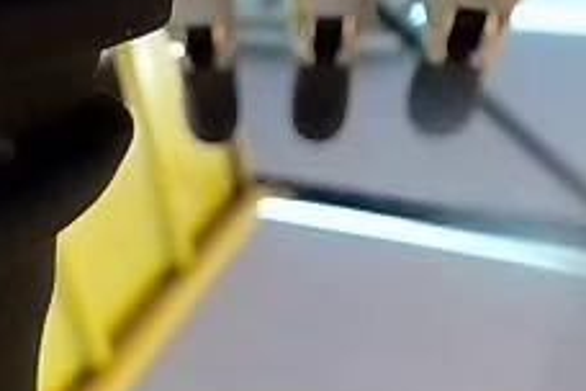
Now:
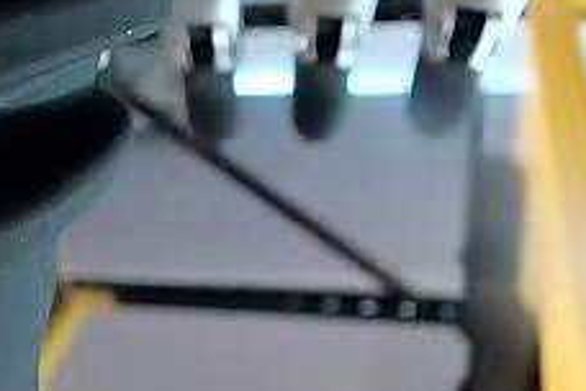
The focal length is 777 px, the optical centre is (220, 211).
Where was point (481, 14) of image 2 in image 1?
on the gripper
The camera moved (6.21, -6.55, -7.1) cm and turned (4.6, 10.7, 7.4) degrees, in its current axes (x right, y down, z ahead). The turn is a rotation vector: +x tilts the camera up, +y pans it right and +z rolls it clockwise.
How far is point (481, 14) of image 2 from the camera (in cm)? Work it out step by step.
Match in image 1: it moves with the camera, so can't triangulate
Depth ≈ 13.8 cm
